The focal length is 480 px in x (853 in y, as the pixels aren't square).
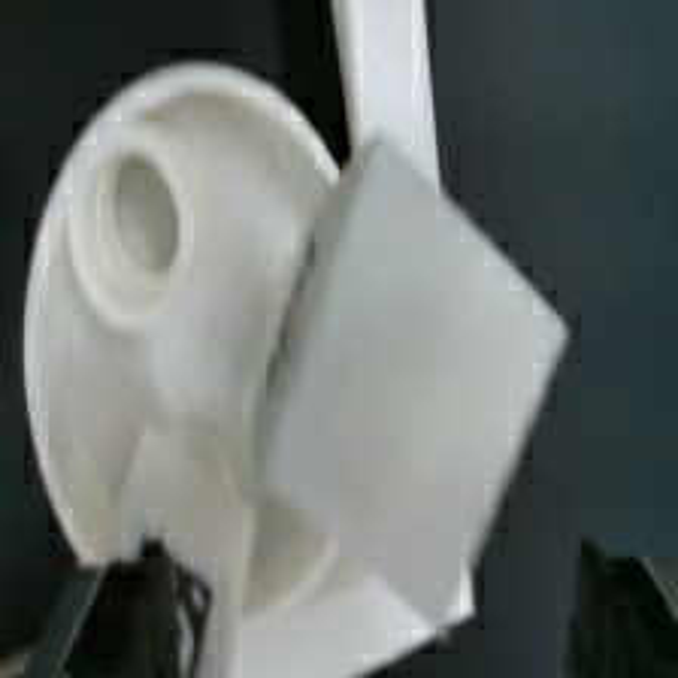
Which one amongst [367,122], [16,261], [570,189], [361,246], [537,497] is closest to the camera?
[361,246]

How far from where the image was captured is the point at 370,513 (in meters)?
0.074

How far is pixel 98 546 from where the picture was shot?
14.5 cm

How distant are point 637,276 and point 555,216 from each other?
0.038 meters

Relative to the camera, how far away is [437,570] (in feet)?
0.254

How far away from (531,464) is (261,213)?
4.75 inches

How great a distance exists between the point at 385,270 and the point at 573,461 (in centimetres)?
15.7

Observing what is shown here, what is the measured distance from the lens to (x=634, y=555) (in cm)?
20.7

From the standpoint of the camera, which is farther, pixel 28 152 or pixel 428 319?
pixel 28 152

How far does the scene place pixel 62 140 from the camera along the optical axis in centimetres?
14.9

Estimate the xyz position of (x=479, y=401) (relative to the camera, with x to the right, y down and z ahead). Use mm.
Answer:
(21, 6, 74)

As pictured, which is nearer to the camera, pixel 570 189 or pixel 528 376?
pixel 528 376

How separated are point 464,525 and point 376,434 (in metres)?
0.017

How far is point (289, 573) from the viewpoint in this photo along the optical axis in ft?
0.523

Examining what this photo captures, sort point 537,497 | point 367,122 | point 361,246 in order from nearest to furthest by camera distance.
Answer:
1. point 361,246
2. point 367,122
3. point 537,497

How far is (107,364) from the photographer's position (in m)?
0.153

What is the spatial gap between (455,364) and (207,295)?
0.336 ft

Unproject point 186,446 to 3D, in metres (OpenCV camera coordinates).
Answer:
(-0.051, 0.021, 0.155)

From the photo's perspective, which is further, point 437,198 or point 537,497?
point 537,497

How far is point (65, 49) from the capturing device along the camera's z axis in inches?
5.68

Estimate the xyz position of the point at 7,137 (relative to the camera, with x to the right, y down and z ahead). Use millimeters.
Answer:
(-103, -34, 146)

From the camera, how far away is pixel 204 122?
0.464 ft

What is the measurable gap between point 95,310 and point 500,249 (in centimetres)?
13.4
